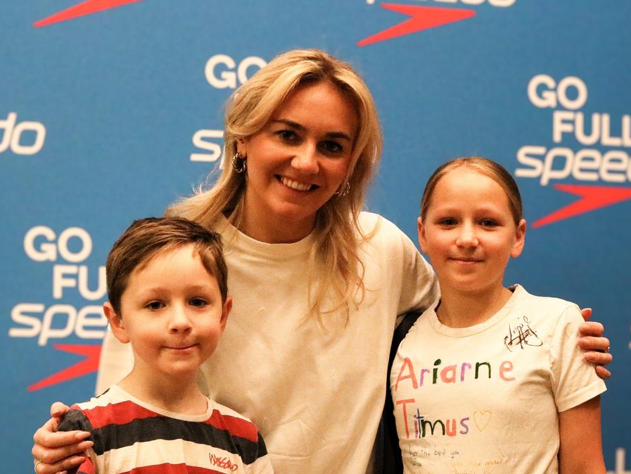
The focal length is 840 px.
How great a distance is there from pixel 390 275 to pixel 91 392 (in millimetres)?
985

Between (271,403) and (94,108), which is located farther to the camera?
(94,108)

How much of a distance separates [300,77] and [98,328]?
1.07 m

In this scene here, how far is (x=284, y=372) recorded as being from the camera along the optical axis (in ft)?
5.72

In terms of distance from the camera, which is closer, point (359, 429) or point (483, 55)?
point (359, 429)

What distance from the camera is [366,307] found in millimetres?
1834

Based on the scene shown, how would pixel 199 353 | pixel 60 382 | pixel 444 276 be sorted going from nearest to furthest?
pixel 199 353, pixel 444 276, pixel 60 382

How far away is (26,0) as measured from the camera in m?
2.33

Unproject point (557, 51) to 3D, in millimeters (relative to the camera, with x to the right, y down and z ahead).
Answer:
(730, -560, 2504)

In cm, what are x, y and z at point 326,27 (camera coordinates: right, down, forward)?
(3, -60, 241)

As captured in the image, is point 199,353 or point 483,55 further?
point 483,55

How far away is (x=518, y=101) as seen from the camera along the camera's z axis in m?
2.48

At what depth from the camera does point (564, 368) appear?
161cm

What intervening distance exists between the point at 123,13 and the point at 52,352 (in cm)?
96

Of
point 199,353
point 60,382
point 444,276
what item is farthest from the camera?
point 60,382

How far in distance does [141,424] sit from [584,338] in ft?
2.80

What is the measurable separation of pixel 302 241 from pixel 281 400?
34 cm

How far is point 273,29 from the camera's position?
7.88ft

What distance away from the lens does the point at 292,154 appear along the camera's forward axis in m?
1.68

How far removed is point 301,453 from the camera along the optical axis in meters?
1.74

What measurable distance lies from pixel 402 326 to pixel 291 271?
305mm

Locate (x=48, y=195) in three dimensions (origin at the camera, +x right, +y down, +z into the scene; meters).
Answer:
(-0.74, -0.11, 2.33)

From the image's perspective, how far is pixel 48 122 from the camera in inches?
91.7
